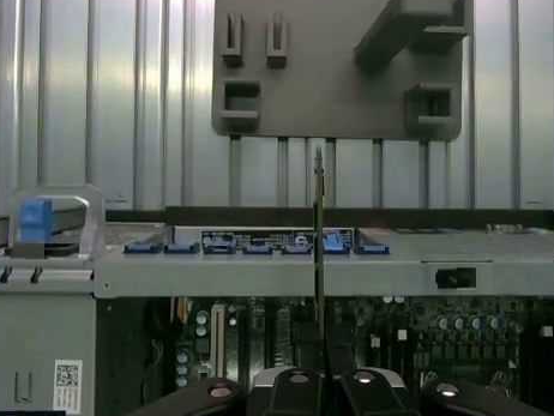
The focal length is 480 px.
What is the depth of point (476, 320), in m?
0.371
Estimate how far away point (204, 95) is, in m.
0.396
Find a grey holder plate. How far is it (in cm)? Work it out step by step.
Position in the image: (343, 19)
Edges: (216, 0), (470, 5)
Apparent size = sqrt((470 - 216)^2 + (5 - 0)^2) = 254 px
True size: about 20.2 cm
Distance = focal length * true size / apparent size = 480 * 20.2 / 254 = 38.2 cm
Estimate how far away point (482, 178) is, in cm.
40.2
